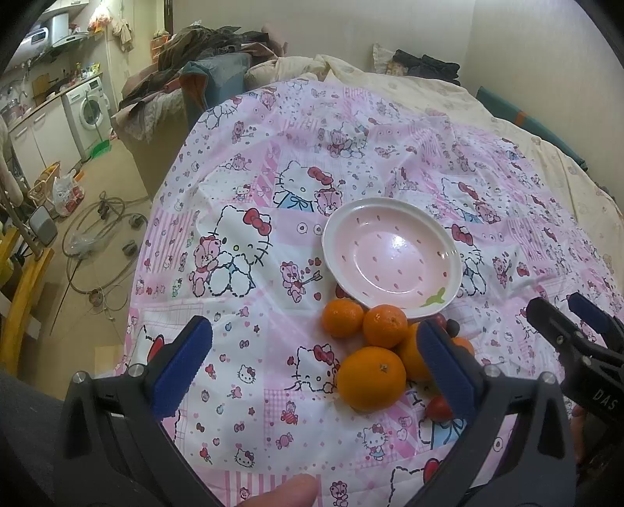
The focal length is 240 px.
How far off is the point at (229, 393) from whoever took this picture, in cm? The camera is 17.4 centimeters from the point at (229, 393).
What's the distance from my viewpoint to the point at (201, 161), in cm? 37.7 centimeters.
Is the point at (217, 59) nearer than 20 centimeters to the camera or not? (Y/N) N.
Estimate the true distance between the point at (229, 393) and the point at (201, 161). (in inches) Close to 14.7 inches.
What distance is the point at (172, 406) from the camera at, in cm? Estimated at 6.0 centimeters.
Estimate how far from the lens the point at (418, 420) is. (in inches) About 7.0 inches from the camera.
